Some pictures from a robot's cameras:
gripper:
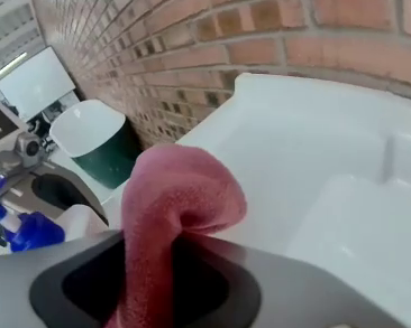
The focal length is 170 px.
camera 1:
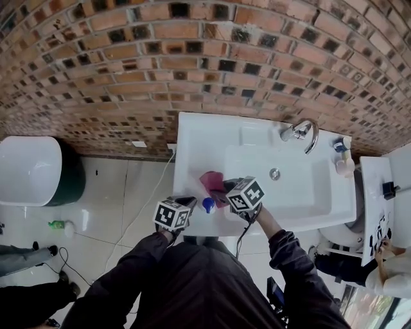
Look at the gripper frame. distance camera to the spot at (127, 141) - 120 centimetres
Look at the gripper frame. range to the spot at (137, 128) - 120 centimetres
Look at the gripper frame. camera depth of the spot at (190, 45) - 37 centimetres
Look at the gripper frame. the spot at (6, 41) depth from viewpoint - 149 centimetres
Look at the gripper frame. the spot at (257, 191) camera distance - 23 centimetres
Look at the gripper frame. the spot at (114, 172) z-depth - 120 centimetres
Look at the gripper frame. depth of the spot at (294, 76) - 28 centimetres
